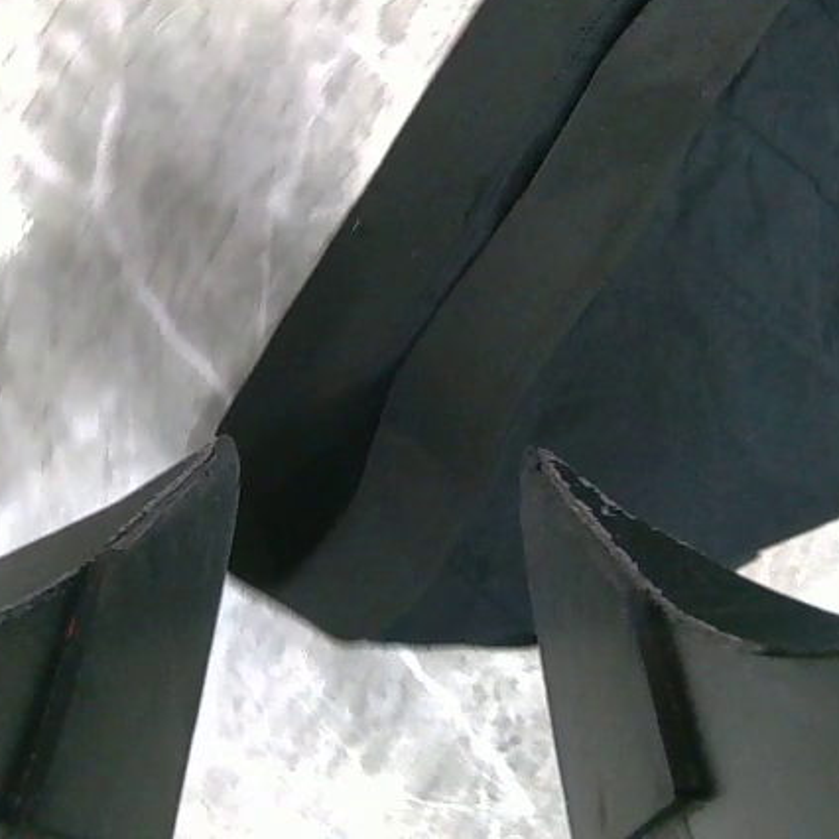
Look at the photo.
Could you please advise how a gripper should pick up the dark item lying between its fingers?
Pinch a folded edge gently.
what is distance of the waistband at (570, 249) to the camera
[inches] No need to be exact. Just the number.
9
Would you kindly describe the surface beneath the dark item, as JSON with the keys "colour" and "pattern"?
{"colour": "light grey and white", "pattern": "marble-like with pale veins"}
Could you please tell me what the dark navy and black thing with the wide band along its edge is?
It is a piece of folded fabric, possibly a garment.
